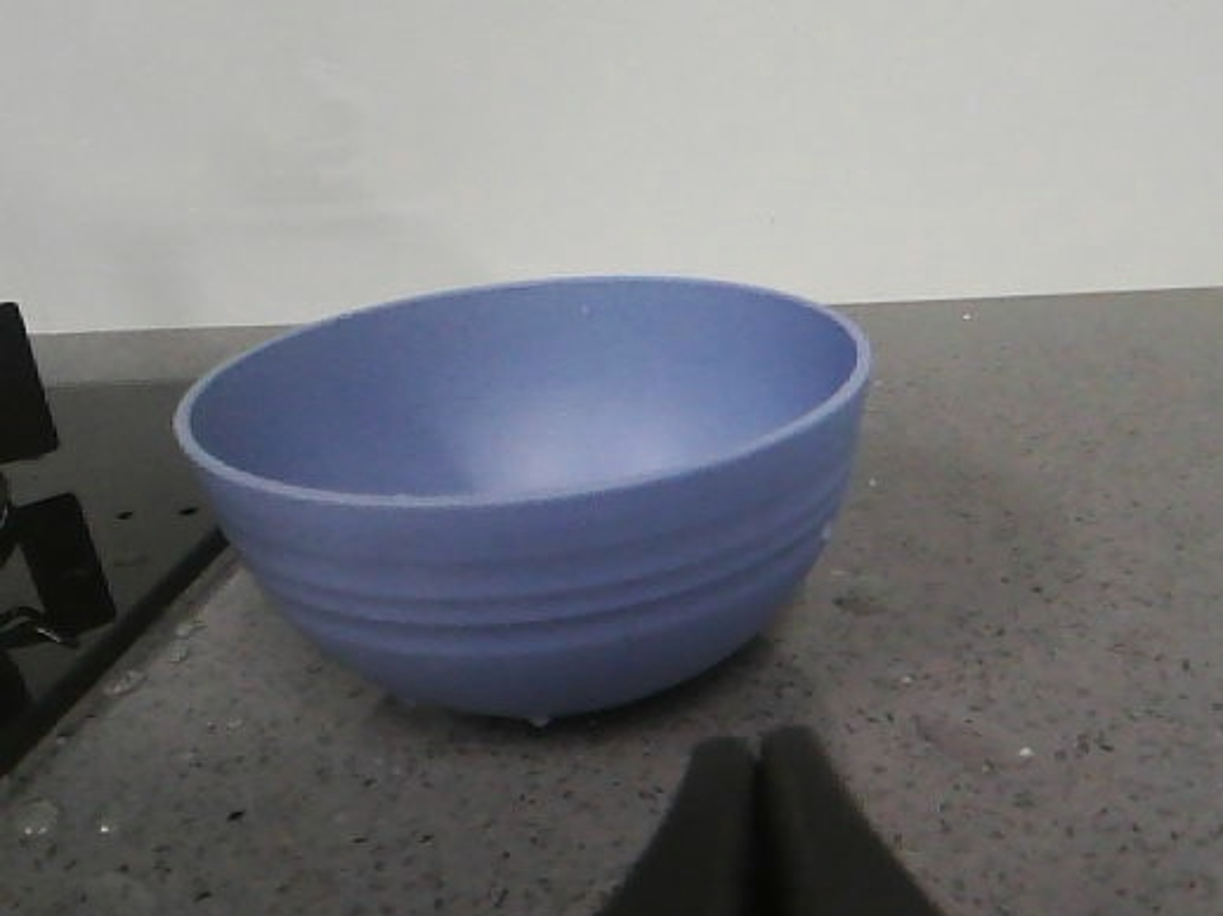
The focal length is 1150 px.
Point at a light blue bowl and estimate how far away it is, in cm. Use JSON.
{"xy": [532, 499], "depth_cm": 19.4}
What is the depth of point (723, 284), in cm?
31.5
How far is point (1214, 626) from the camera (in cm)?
28.6
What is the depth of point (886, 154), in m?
0.547
